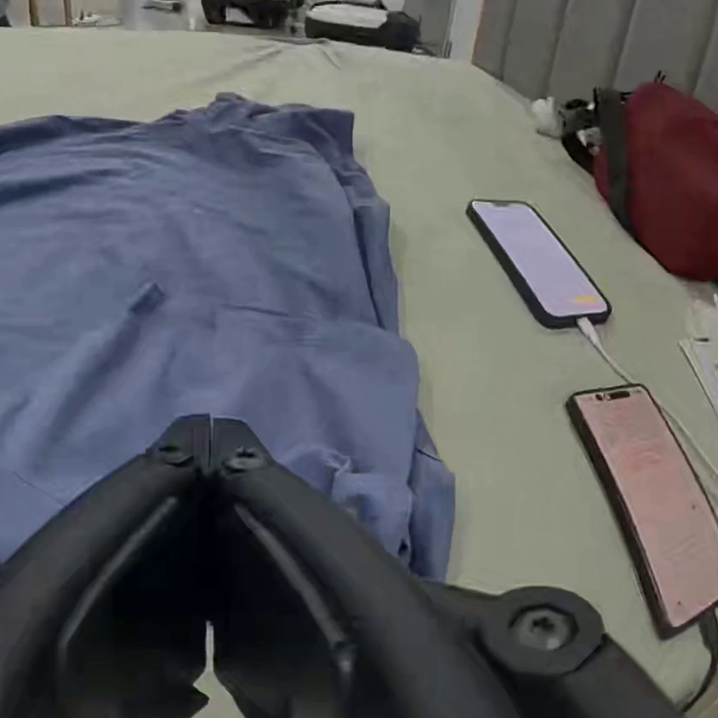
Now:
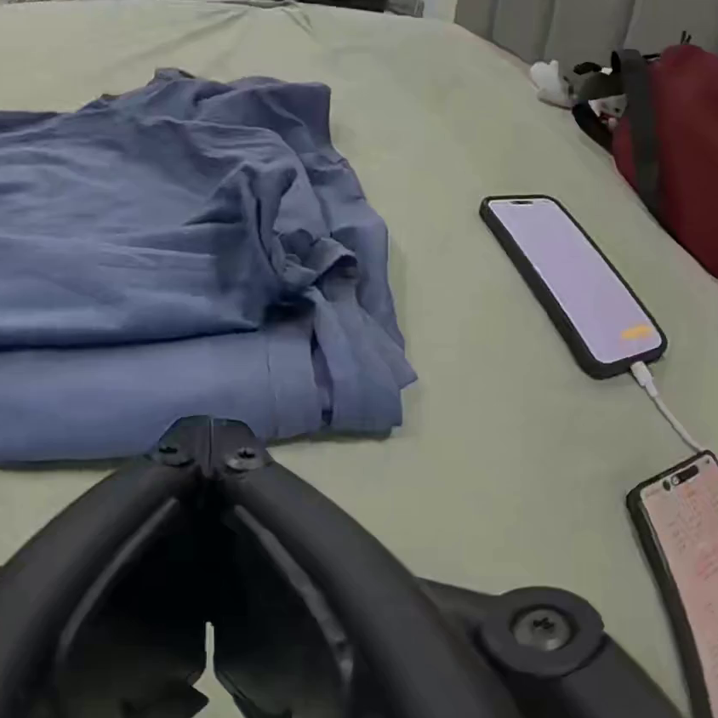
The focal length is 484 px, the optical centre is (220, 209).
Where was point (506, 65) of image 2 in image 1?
[511, 101]
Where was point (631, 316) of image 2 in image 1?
[584, 290]
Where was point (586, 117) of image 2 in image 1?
[574, 146]
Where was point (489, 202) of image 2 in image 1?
[473, 202]
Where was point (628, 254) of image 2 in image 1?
[591, 251]
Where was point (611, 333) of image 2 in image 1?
[564, 299]
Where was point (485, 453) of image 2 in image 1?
[455, 360]
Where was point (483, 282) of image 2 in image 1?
[464, 257]
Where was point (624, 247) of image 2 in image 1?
[589, 246]
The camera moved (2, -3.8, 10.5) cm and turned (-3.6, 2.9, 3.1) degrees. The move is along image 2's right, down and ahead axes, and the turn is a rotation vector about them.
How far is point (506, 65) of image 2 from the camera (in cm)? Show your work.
Match in image 1: (511, 101)
Lens distortion: too large to triangulate
Estimated depth ≈ 67.4 cm
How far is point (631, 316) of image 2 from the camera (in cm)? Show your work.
Match in image 1: (584, 290)
Lens distortion: too large to triangulate
Estimated depth ≈ 22.8 cm
